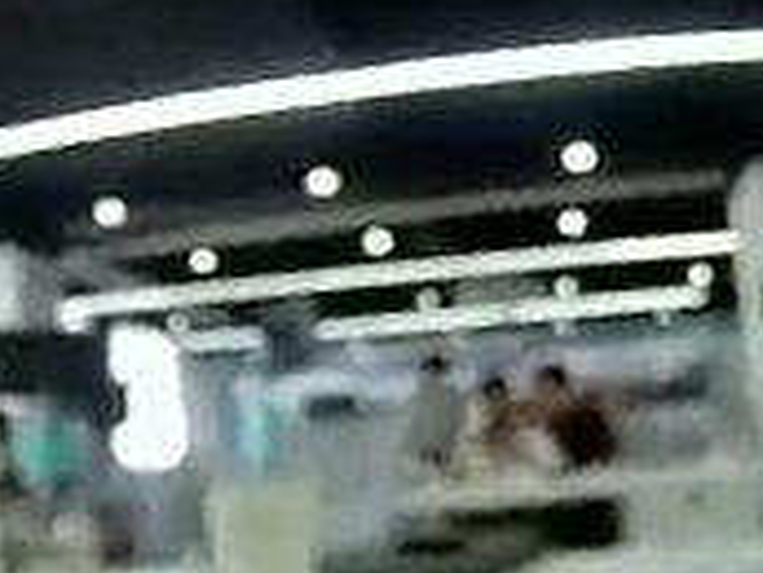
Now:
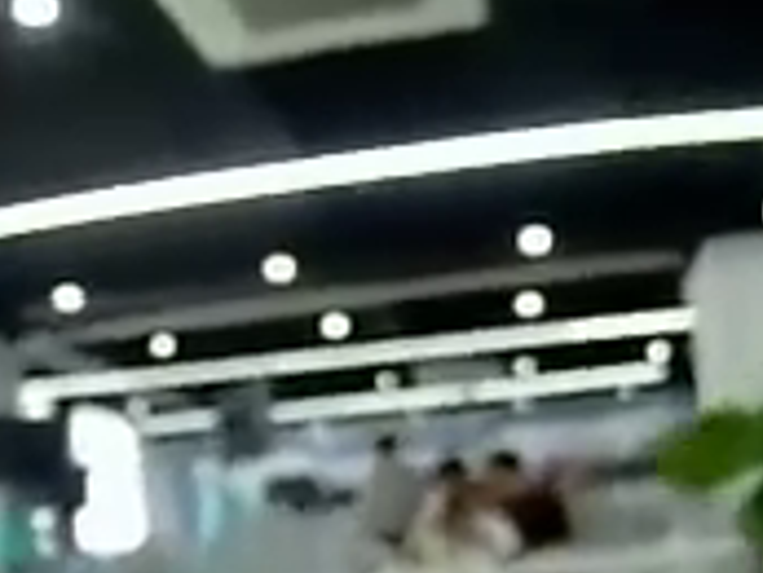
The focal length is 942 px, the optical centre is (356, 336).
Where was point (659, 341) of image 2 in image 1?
[701, 264]
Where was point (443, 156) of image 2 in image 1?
[489, 69]
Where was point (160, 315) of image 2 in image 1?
[202, 230]
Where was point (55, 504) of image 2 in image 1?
[96, 419]
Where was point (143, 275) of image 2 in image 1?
[184, 190]
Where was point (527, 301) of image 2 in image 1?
[570, 220]
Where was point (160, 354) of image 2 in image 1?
[201, 270]
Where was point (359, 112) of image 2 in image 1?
[406, 24]
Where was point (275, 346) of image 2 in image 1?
[318, 262]
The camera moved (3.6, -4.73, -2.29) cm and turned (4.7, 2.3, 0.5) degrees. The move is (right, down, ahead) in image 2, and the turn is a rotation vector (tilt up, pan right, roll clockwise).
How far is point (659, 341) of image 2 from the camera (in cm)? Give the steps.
In image 1: (701, 264)
Lens distortion: too large to triangulate
Depth ≈ 551.6 cm
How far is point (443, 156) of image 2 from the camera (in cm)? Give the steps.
In image 1: (489, 69)
Lens distortion: too large to triangulate
Depth ≈ 453.3 cm
